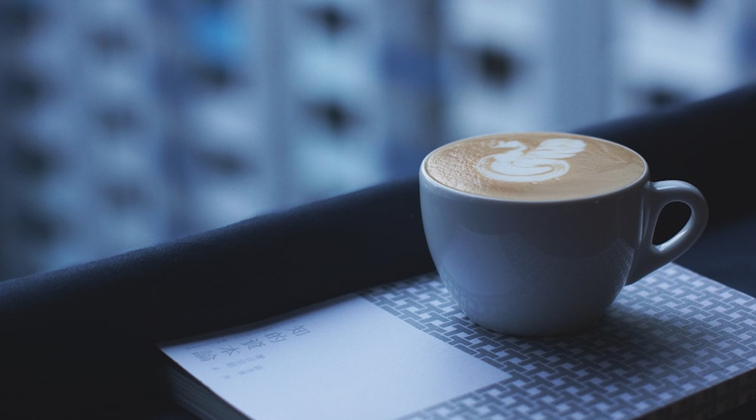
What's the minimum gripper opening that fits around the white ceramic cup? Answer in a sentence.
The white ceramic cup has a width of 0.11 metres.
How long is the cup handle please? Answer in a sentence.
End to end, the cup handle spans about 0.05 metres.
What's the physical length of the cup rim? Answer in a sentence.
Judging from the image, the cup rim is about 0.10 metres long.
